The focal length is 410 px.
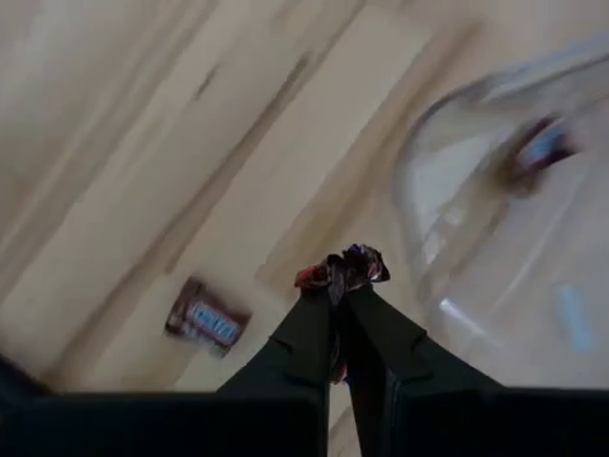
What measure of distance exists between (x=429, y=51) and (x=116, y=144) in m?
0.195

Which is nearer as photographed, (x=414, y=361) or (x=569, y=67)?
(x=414, y=361)

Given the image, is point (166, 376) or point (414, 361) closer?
point (414, 361)

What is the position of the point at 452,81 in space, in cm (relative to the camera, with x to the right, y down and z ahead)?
(8.8, -8.7, 24.7)

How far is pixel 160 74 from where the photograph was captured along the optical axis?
0.798ft

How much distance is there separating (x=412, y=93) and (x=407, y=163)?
1.64 inches

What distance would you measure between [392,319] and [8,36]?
286 millimetres

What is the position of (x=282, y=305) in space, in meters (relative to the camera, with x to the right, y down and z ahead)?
(-0.014, 0.046, 0.246)

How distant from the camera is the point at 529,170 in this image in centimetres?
24.8

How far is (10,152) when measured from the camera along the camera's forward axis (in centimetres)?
24.2

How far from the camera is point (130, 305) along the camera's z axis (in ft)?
0.802

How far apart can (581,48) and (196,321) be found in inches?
10.88

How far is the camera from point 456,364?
0.065 m

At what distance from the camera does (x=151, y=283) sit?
245mm

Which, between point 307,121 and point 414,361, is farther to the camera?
point 307,121

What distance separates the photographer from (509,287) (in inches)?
9.80

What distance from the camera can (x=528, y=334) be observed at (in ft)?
0.819
